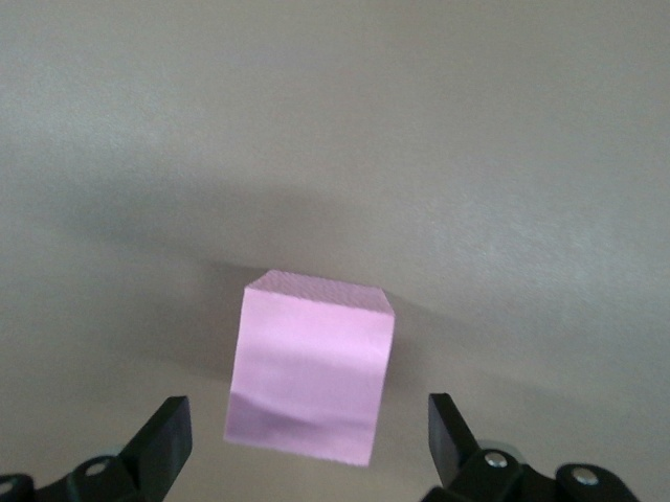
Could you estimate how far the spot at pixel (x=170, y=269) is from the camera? It's 0.22 m away.
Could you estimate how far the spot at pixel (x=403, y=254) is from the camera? It's 0.21 m away.
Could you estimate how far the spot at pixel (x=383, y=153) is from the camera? It's 0.21 m away.
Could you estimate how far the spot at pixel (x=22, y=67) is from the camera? It's 0.21 m away.
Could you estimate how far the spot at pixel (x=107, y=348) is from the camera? It's 0.22 m away.
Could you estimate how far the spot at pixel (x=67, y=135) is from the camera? It's 0.21 m away.
